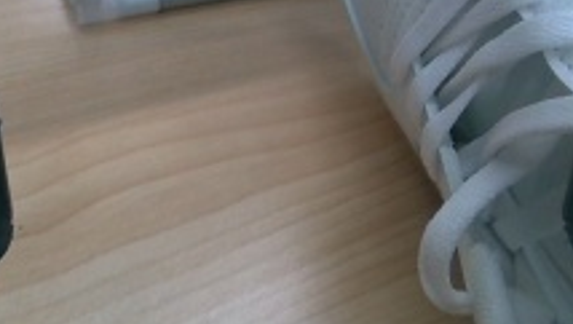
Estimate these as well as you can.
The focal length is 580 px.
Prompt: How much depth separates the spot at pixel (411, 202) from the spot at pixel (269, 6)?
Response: It's 59 millimeters farther away.

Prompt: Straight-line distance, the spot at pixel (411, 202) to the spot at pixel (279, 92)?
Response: Around 66 millimeters, point to point.

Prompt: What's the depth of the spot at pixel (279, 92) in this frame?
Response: The spot at pixel (279, 92) sits about 230 millimeters away.

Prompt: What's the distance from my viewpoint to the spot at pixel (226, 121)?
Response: Roughly 214 millimeters.

